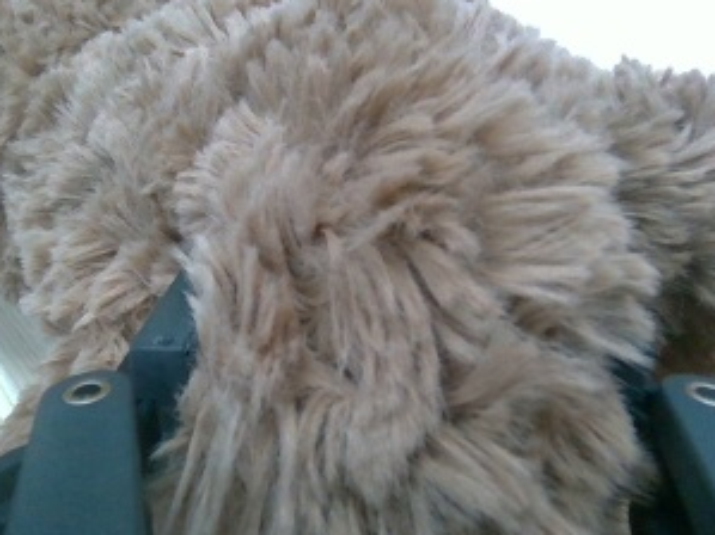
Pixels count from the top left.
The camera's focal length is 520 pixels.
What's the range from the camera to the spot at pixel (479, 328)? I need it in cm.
7.1 centimetres
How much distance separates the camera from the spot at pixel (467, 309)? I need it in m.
0.072 metres
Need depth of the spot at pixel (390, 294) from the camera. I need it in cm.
7.2 centimetres
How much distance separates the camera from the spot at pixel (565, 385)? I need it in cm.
6.9 centimetres
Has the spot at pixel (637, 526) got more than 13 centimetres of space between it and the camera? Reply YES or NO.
NO
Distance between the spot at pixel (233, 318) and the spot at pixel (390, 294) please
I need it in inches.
0.9 inches
